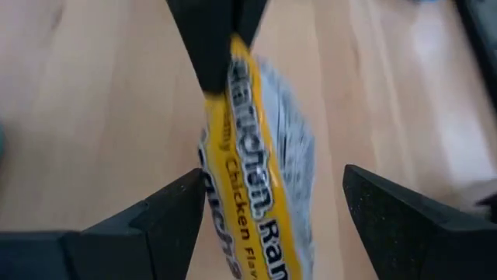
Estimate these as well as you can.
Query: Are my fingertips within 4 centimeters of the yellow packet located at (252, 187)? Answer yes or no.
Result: yes
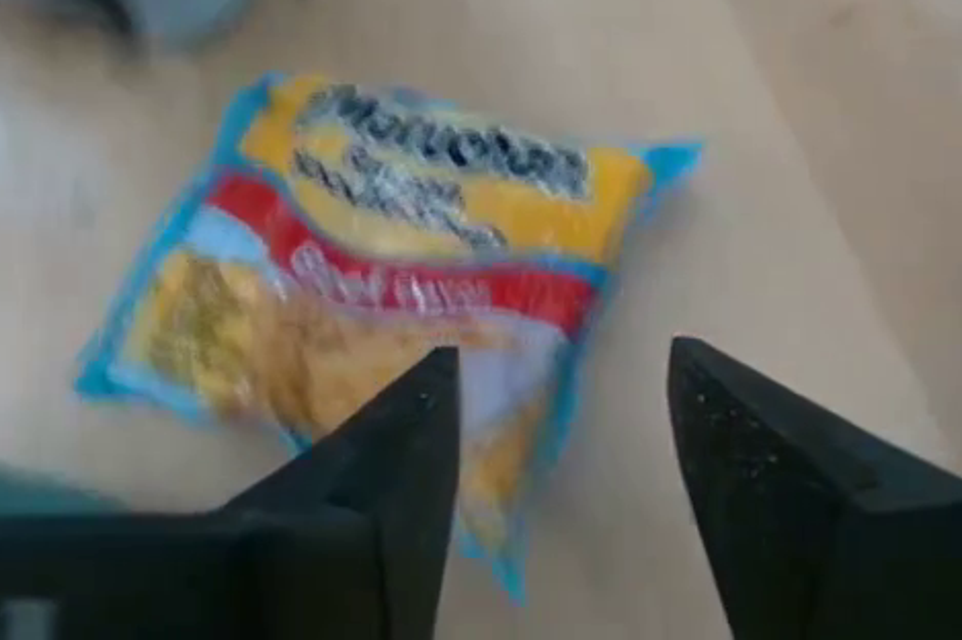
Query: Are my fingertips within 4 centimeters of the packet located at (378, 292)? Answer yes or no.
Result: no
